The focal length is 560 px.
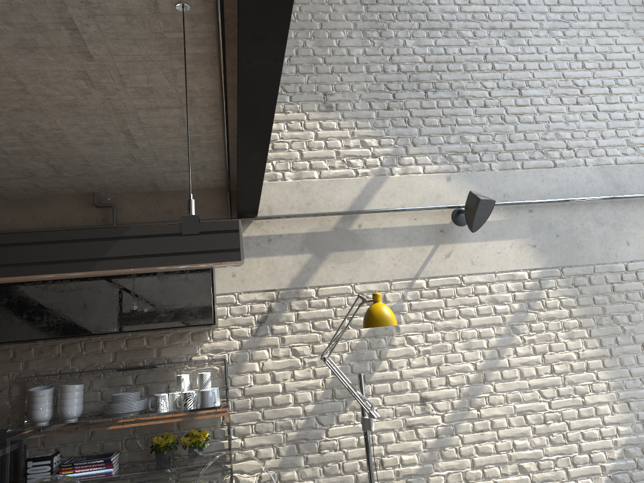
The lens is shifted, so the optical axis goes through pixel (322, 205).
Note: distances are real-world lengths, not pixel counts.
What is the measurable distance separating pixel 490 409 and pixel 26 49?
11.7 ft

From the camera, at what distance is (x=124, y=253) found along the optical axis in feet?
5.06

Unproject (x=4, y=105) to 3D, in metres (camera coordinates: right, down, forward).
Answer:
(-1.37, -0.43, 2.39)

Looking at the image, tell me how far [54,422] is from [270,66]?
8.99 feet

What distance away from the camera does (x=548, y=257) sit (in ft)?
13.9

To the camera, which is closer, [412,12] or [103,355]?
[103,355]

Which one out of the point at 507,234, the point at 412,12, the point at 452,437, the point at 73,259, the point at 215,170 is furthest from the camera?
the point at 412,12

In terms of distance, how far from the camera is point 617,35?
15.8 ft

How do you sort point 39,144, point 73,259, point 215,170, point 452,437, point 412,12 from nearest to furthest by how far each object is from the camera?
point 73,259
point 39,144
point 215,170
point 452,437
point 412,12

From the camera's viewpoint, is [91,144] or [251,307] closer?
[91,144]

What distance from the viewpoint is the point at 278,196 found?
159 inches

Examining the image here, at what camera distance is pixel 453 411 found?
3873 mm

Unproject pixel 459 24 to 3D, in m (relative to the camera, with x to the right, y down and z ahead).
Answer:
(1.14, -1.50, 4.62)

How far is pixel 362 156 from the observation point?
13.8 feet

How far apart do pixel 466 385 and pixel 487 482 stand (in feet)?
2.11

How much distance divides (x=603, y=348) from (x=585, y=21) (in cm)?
275

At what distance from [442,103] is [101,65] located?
2919 millimetres

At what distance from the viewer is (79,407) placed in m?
3.36

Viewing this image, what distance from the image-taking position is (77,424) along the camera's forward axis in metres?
3.49

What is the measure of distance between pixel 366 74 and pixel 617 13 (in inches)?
94.0

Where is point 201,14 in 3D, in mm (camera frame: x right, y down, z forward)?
(-404, -639, 1867)

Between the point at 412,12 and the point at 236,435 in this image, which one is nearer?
the point at 236,435

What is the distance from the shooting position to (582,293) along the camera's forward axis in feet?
13.8
